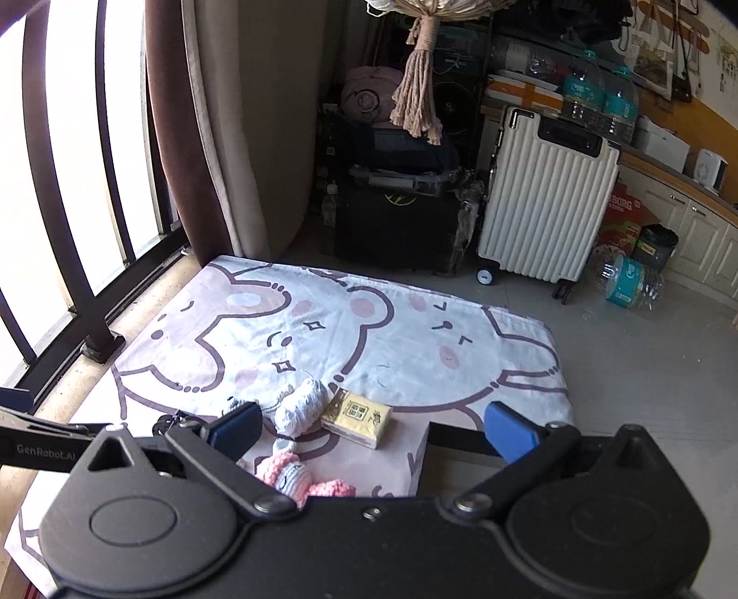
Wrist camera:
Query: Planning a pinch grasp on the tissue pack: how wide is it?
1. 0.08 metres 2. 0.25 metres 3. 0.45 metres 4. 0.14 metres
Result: 1. 0.08 metres
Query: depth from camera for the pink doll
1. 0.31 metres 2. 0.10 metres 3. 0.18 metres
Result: 1. 0.31 metres
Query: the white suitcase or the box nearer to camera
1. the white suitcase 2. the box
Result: 2. the box
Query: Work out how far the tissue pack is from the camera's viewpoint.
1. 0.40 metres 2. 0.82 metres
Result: 1. 0.40 metres
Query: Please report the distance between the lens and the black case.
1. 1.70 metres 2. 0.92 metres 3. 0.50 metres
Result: 2. 0.92 metres
